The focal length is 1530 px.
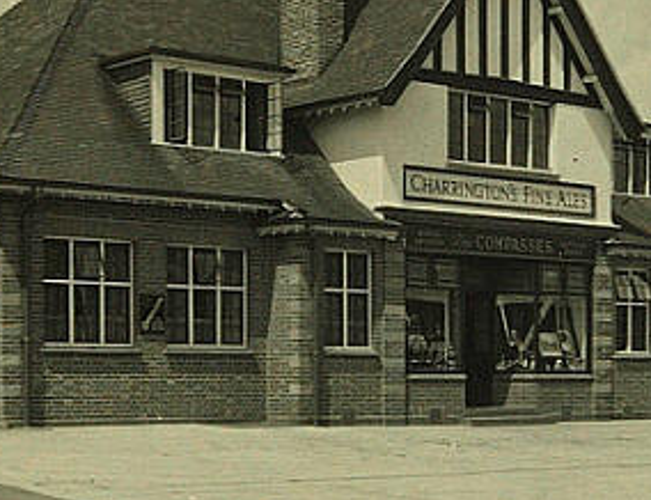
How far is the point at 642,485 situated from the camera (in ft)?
65.7

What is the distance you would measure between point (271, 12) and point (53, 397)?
11.0 meters

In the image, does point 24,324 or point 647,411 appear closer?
point 24,324

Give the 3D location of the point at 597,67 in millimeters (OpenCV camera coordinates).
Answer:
(5781, -3885, 32330)

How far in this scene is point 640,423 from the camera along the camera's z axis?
3247cm

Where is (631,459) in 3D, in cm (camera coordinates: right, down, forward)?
(474, 326, 2354)

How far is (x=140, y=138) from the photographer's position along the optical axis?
2783cm

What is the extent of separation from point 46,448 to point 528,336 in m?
13.1

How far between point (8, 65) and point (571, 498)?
1558cm

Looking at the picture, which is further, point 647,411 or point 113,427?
point 647,411

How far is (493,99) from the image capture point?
31.3 m

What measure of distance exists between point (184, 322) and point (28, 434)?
4.22m

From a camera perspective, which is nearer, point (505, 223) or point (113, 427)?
point (113, 427)

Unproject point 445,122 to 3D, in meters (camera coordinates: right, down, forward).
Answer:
(2.38, -2.52, 30.20)

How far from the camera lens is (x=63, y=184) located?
25.4 m

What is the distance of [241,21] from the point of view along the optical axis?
3202 cm

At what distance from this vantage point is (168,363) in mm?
27156

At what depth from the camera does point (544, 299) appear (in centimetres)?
3229

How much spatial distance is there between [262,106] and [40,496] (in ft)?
47.1

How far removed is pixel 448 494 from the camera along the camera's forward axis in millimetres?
18384

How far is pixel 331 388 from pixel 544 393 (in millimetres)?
5828
